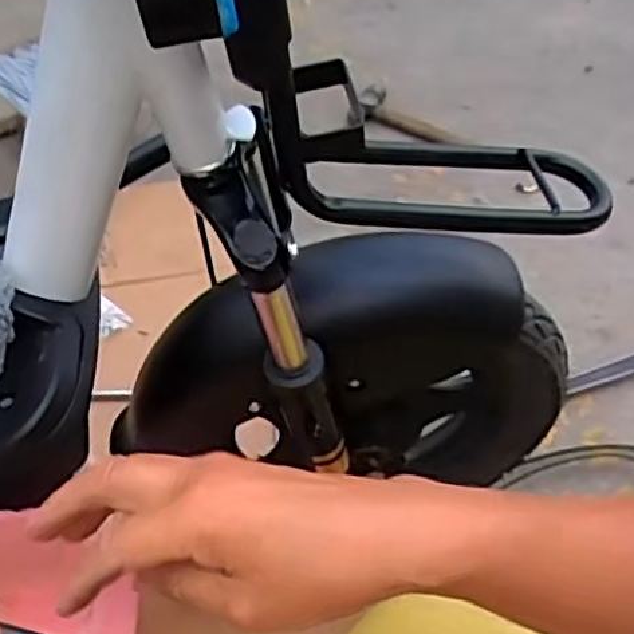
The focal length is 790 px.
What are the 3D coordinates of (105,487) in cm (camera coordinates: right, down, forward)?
(-9.3, 7.4, 34.8)

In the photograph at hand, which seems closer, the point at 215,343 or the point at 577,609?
the point at 577,609

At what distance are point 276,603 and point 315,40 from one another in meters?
1.289

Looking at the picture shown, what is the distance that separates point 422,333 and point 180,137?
23.7 centimetres

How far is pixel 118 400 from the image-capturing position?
2.961ft

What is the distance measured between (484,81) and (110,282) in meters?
0.815

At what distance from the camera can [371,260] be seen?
1.900 ft

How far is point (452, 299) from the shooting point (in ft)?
1.932

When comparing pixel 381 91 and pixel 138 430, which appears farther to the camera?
pixel 381 91

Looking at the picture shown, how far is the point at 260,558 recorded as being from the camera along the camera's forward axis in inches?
12.84

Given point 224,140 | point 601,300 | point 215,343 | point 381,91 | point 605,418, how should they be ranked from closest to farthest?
point 224,140, point 215,343, point 605,418, point 601,300, point 381,91

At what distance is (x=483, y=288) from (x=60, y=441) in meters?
0.318

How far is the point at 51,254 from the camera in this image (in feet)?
1.596

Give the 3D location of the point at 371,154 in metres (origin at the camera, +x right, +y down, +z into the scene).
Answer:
(0.036, -0.109, 0.524)

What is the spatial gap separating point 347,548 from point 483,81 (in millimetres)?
1258

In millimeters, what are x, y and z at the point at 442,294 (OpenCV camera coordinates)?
(90, -18, 588)

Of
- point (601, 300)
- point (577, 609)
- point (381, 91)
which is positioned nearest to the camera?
point (577, 609)

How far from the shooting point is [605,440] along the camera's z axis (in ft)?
3.164

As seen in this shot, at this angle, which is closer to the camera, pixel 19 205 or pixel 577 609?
pixel 577 609

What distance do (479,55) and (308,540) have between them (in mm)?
1305

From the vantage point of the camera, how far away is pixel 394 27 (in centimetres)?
147.2

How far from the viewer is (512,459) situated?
0.776 meters

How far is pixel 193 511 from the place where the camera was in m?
0.324
